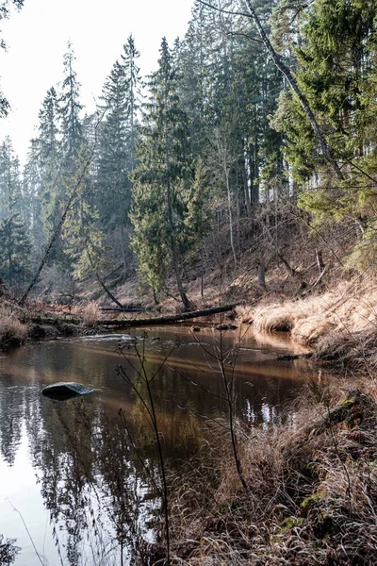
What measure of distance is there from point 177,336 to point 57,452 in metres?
10.4

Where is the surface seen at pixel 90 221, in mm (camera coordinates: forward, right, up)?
(33625, -7774, 4920)

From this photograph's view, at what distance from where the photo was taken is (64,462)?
16.3ft

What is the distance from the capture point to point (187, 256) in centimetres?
2728

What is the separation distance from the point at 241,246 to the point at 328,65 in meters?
20.3

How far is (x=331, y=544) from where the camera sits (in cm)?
243

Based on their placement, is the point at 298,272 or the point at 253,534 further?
the point at 298,272

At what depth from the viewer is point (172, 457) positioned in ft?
16.4

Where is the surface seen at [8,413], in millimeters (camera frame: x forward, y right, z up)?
(6906, -2939, -2137)

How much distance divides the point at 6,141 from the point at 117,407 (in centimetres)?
6966

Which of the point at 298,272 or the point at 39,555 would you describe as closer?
the point at 39,555

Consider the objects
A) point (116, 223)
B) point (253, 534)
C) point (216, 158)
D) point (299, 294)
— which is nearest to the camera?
point (253, 534)

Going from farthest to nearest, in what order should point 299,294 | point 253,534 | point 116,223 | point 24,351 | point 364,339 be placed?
1. point 116,223
2. point 299,294
3. point 24,351
4. point 364,339
5. point 253,534

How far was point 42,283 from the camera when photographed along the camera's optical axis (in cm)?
4066

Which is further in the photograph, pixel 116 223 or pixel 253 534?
pixel 116 223

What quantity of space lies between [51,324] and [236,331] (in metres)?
7.16

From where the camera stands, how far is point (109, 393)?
8.01 meters

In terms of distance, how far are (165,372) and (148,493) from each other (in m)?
5.65

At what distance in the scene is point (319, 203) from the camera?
28.1 feet

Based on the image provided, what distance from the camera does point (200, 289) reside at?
27.5m

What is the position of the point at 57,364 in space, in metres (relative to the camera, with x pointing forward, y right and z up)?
(10.80, -3.34, -2.09)

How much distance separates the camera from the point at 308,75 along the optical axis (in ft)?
30.5

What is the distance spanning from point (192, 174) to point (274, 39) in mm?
14585
